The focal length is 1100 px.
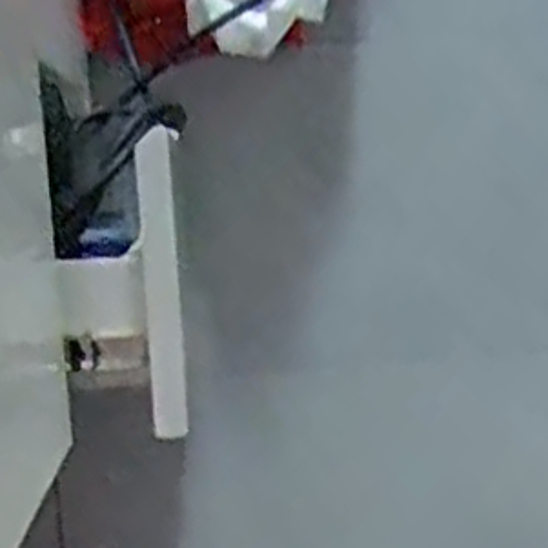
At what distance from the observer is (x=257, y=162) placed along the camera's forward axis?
899 mm

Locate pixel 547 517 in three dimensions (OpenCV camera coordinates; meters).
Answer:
(0.310, 0.277, 1.219)

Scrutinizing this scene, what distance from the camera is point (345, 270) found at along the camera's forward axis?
1.040 m

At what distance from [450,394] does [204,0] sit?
51.5 cm

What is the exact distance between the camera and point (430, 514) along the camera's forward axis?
1.171m

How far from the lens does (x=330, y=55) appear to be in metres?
0.920

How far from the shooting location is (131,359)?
2.258 ft

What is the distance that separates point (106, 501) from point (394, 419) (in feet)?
1.523

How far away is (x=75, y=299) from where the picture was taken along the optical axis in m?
0.679

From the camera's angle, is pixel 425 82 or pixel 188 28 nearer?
pixel 188 28

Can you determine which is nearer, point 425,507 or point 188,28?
point 188,28

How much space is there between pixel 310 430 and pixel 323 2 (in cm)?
42.0

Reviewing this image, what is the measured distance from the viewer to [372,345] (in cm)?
108.8

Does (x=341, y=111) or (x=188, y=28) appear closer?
(x=188, y=28)

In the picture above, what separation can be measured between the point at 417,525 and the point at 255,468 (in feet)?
0.729

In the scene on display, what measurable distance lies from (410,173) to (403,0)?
0.550 feet

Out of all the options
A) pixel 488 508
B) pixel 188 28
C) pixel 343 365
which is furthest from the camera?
pixel 488 508

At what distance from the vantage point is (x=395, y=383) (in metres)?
1.123

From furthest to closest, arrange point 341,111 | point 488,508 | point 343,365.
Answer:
point 488,508, point 343,365, point 341,111

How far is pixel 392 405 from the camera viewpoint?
112.8 cm

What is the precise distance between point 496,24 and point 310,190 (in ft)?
0.914

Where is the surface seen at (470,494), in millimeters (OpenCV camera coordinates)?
(217, 243, 1191)

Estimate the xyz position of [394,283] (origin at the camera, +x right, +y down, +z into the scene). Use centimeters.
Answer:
(12.0, 0.9, 109.1)
